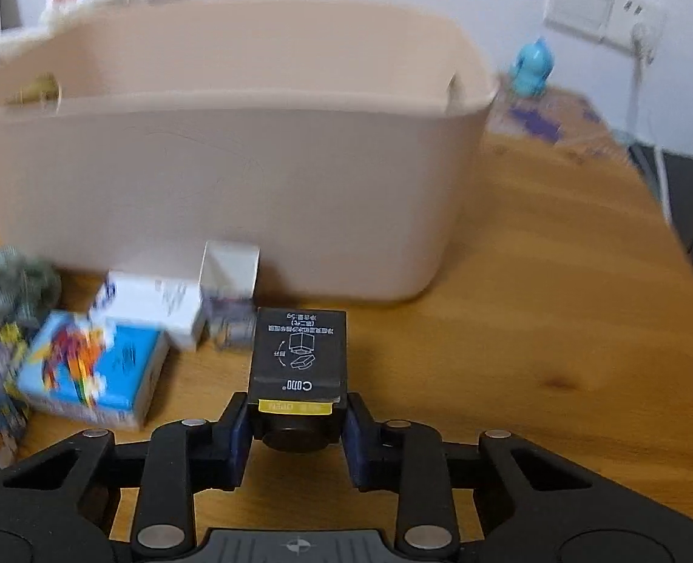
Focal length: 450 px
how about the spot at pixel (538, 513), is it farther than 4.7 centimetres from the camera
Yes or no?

Yes

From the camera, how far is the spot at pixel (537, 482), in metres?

About 0.079 metres

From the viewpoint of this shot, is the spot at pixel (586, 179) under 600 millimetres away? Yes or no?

Yes

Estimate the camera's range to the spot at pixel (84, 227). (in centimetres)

About 19.9 centimetres

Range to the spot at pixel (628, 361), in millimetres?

About 225 millimetres

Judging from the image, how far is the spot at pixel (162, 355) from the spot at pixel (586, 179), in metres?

About 0.368 metres

